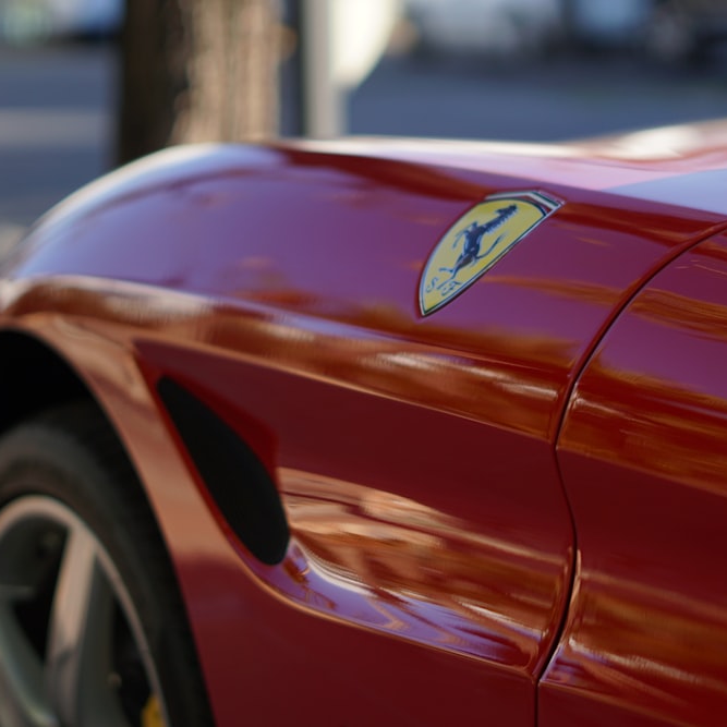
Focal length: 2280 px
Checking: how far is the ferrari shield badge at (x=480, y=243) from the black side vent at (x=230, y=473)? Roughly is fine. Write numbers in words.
Twenty-two centimetres.

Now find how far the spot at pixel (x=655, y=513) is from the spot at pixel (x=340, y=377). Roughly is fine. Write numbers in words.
Twenty-four centimetres.

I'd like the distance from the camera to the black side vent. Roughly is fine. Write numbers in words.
One hundred thirty-five centimetres.

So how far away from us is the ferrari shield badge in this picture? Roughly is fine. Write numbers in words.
One hundred twenty-six centimetres.

